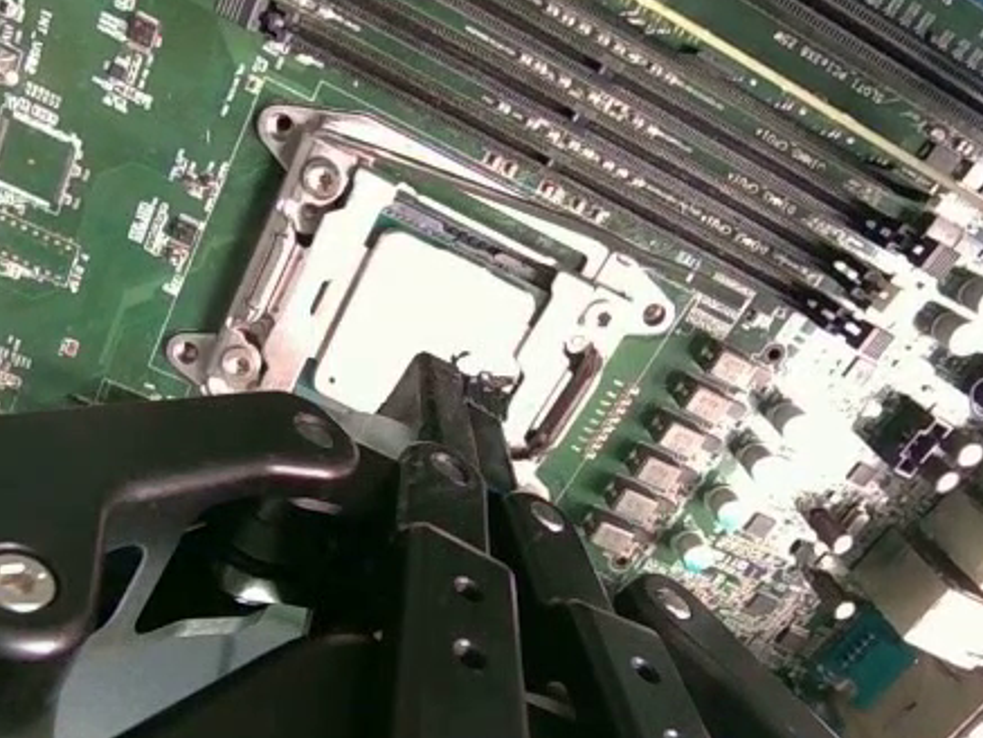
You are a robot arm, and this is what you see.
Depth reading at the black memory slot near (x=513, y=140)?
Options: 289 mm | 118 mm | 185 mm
185 mm
